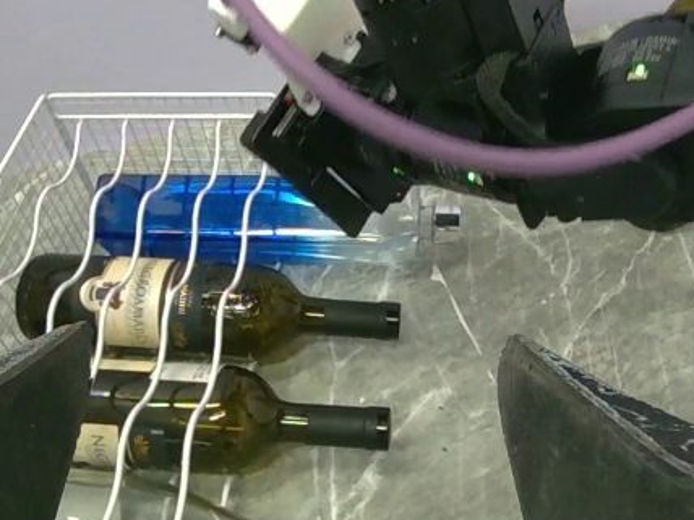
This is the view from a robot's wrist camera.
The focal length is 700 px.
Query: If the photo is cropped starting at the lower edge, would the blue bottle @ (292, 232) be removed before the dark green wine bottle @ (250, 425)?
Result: no
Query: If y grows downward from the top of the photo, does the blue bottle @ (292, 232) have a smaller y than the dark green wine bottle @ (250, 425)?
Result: yes
